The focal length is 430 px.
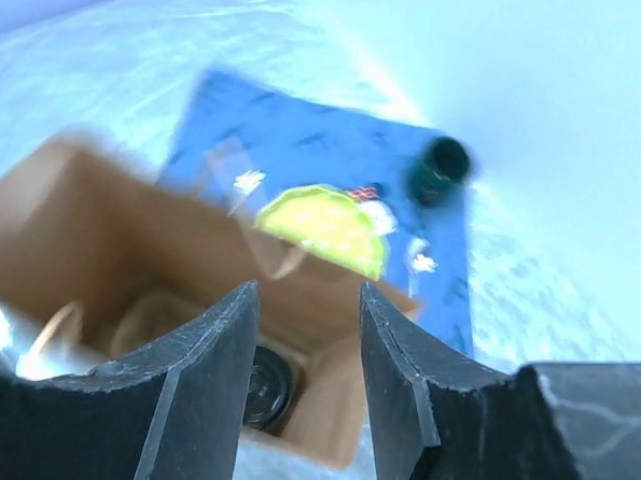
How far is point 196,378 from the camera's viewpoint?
0.081m

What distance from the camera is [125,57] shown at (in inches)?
26.29

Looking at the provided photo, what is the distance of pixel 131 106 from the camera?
2.096ft

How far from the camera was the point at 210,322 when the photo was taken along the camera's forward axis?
0.106 metres

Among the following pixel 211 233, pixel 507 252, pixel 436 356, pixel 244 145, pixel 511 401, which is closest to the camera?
pixel 511 401

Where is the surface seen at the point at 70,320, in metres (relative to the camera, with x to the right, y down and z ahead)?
(-0.237, 0.076, 0.399)

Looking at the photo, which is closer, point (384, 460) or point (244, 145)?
point (384, 460)

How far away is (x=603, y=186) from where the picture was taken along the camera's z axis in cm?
60.6

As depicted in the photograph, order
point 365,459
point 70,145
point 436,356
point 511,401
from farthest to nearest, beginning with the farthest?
point 365,459, point 70,145, point 436,356, point 511,401

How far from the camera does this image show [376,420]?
0.102m

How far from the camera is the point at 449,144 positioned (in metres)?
0.676

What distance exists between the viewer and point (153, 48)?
0.688 metres

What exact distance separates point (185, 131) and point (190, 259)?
0.315 m

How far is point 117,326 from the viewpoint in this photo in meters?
0.482

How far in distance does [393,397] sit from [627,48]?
1.966 ft

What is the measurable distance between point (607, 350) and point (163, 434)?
831 mm

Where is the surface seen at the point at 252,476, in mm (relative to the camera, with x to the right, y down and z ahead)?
(-81, 281, 500)

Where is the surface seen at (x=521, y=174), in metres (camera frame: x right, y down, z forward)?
(0.332, -0.108, 0.694)

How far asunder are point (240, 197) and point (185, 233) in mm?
287

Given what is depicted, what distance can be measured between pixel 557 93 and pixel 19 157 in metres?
0.740

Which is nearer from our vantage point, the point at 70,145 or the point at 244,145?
the point at 70,145

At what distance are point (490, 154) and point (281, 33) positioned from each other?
43.3 centimetres

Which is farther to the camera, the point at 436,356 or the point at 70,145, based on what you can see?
the point at 70,145
